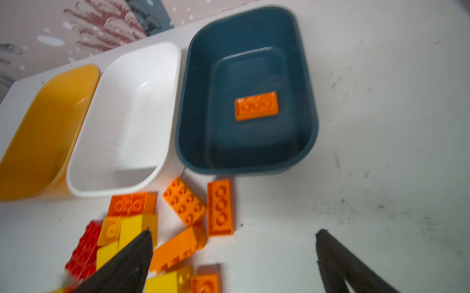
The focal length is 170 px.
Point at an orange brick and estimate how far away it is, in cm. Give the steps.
Position in the image: (190, 209)
Edges: (168, 187), (201, 221)
Size in the image = sqrt((201 - 168)**2 + (221 - 187)**2) = 47 px
Real size ~ 6.5 cm
Depth = focal length * real size / size in the image = 170 * 6.5 / 47 = 23.5 cm
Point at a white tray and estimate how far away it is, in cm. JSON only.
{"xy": [124, 158], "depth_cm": 29.7}
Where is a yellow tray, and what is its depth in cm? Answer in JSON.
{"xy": [54, 109], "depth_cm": 35.5}
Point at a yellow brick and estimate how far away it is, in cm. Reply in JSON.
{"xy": [173, 282], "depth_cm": 17.8}
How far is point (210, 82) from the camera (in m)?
0.304
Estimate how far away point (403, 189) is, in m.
0.181
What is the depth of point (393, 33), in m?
0.254
